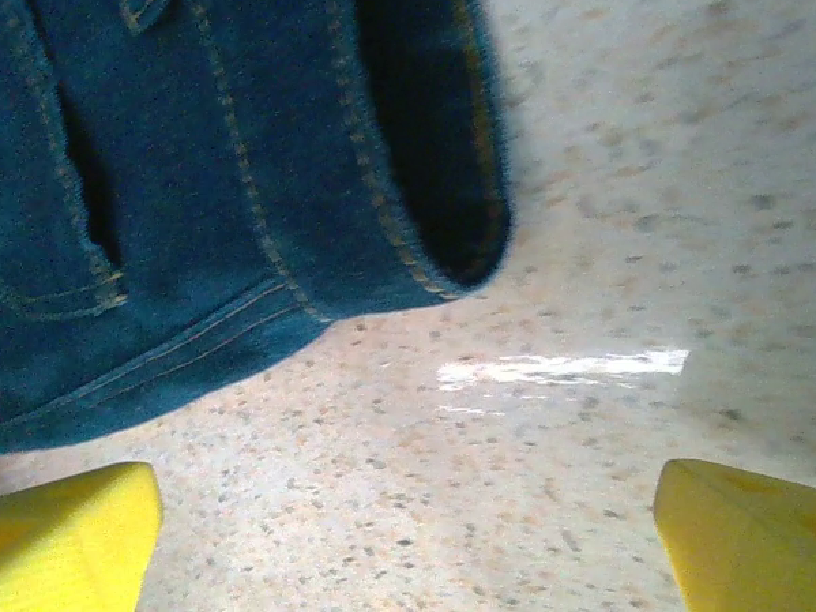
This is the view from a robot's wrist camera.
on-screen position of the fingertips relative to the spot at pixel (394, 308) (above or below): below
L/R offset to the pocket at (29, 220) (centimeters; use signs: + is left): +13.9
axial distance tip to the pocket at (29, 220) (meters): 0.118
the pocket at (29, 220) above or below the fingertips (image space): above
